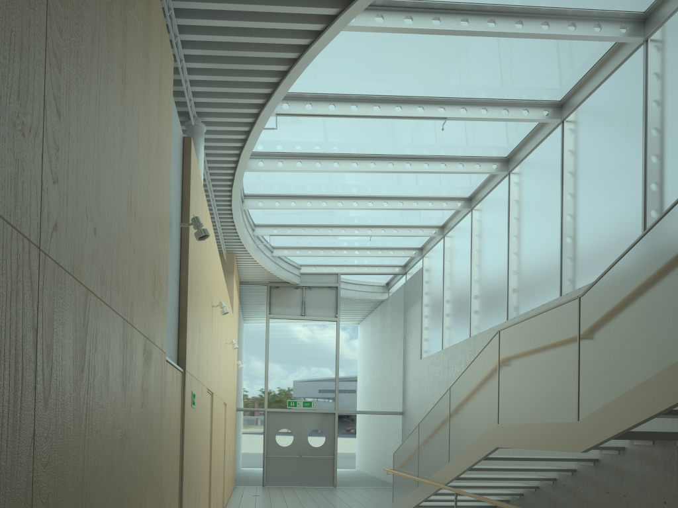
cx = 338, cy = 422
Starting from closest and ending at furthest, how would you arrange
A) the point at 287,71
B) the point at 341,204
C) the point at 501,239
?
the point at 287,71, the point at 501,239, the point at 341,204

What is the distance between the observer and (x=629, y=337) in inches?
152

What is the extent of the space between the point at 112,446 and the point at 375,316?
14.1 m

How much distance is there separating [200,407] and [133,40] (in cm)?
391

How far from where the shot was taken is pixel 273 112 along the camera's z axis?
21.8 ft

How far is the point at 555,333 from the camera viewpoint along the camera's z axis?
15.9 ft

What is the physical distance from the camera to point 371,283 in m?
16.1

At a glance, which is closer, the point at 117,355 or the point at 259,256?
the point at 117,355

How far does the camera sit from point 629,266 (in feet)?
12.7

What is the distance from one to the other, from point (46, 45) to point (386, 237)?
40.9 ft

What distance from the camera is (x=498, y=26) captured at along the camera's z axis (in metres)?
5.90

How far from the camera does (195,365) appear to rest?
18.5 feet

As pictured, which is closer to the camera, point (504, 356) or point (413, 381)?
point (504, 356)

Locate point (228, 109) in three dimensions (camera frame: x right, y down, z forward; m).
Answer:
(-1.30, -3.69, 6.62)

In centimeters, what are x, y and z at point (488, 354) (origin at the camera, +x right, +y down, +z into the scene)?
(167, -75, 627)

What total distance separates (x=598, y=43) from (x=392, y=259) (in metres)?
9.17

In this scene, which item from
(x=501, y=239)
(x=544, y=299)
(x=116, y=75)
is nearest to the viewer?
(x=116, y=75)

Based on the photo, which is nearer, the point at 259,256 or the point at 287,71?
the point at 287,71

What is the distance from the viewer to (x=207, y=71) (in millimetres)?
5930

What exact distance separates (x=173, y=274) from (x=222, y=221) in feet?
21.7

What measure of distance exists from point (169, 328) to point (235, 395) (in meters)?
10.2

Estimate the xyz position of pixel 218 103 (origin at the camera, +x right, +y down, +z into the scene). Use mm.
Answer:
(-1413, -3731, 6580)

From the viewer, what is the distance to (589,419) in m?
4.28
